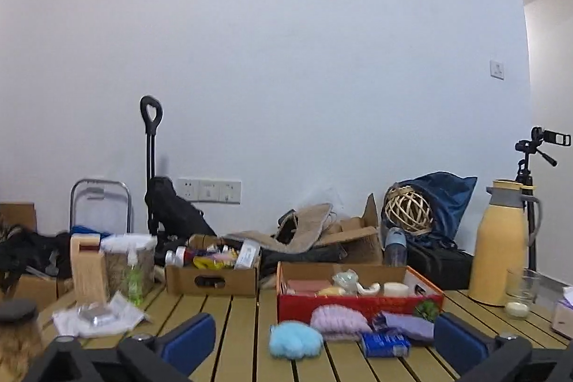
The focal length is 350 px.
1. If a cursor that belongs on the blue packet @ (384, 344) sat on the yellow thermos instead, which way would it be off, right or left?
Right
2. Is the list [the light blue fluffy ball, the blue packet @ (384, 344)] already sorted by image x from smallest to largest, with x growing rightward?
Yes
3. To carry the light blue fluffy ball over to the yellow thermos, should the arm head toward the left side of the frame?
No
4. Rotating the picture 90 degrees counterclockwise, which would sit farther right, the light blue fluffy ball or the yellow thermos?
The light blue fluffy ball
